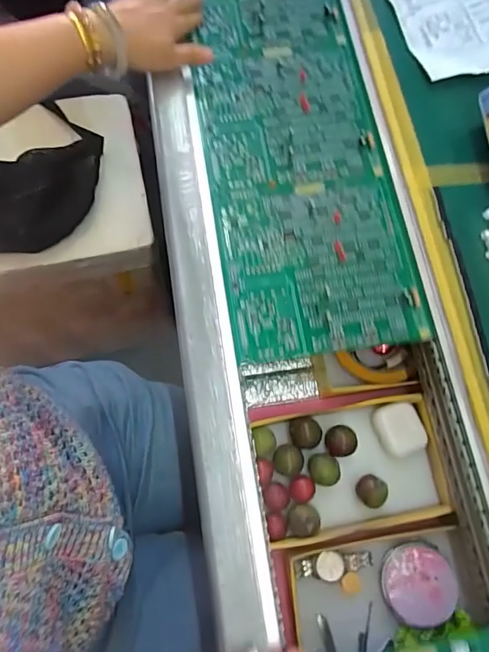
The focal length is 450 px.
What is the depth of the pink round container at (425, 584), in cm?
42.4
